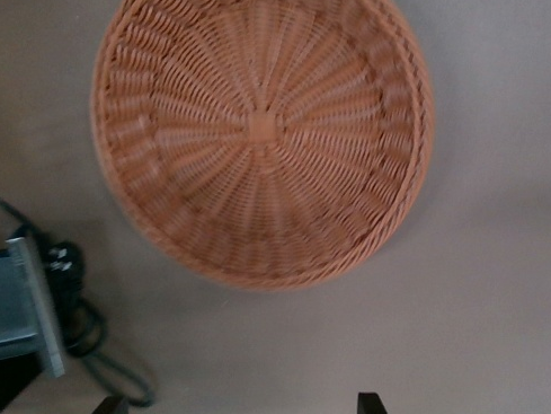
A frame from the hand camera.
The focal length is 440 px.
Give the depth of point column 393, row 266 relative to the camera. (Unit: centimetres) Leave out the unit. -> 45.6
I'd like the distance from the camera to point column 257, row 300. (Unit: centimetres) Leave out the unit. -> 49.0
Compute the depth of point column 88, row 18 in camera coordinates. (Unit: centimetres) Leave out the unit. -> 42.8
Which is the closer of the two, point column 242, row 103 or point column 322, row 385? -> point column 242, row 103
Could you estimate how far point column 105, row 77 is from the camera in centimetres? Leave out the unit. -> 38.9
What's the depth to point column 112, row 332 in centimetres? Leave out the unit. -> 52.9
